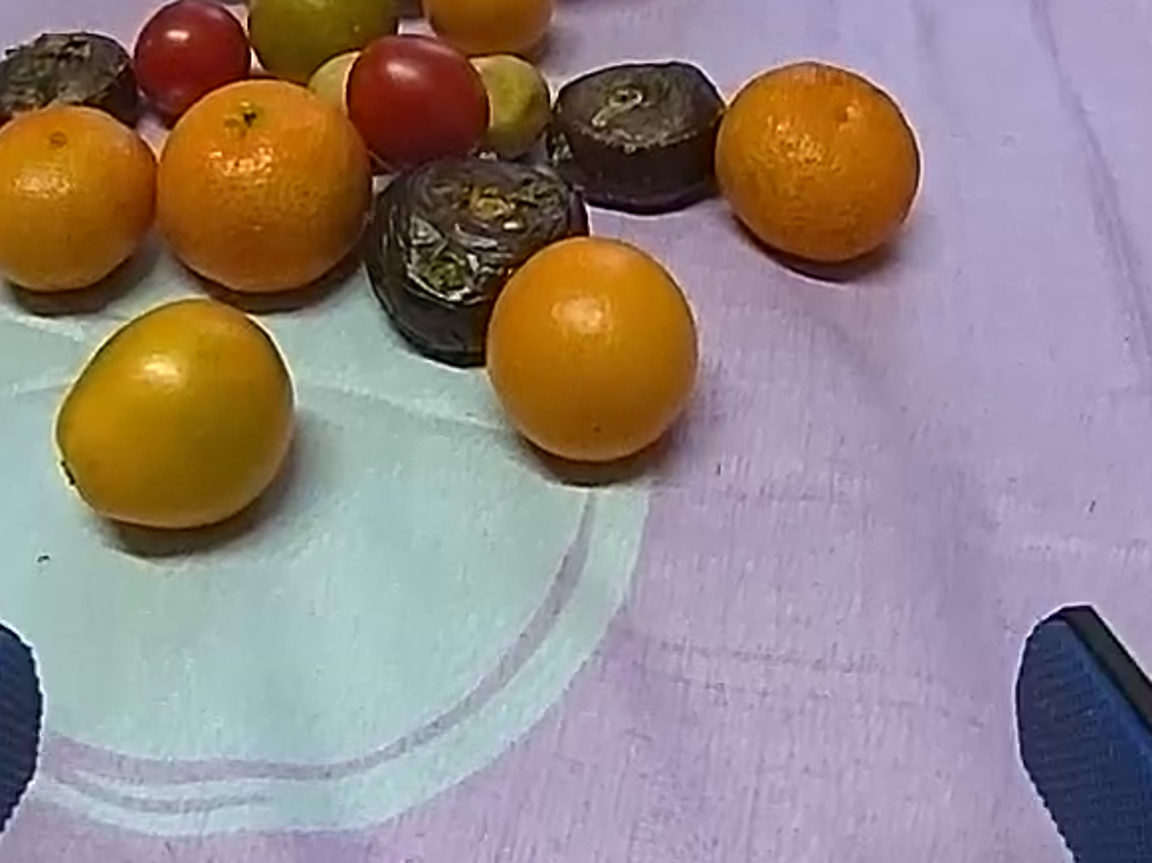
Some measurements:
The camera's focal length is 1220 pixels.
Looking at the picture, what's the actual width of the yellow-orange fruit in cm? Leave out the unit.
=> 4.2
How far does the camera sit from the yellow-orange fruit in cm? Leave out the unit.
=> 18.7
